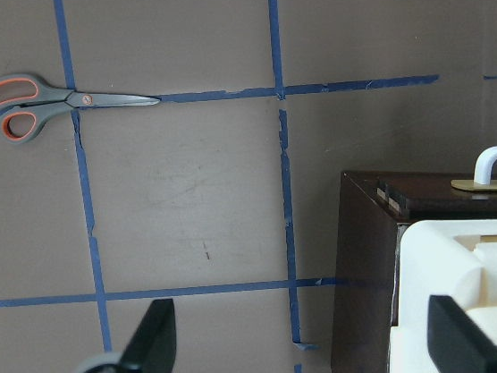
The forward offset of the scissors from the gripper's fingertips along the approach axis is 0.331 m.
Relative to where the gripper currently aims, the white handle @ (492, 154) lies 0.169 m right and 0.043 m up.
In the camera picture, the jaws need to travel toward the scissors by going up.
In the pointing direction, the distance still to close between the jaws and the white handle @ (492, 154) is 0.178 m.
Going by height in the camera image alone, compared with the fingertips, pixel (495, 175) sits higher.
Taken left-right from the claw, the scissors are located 0.273 m left.
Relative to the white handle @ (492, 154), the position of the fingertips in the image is lower.
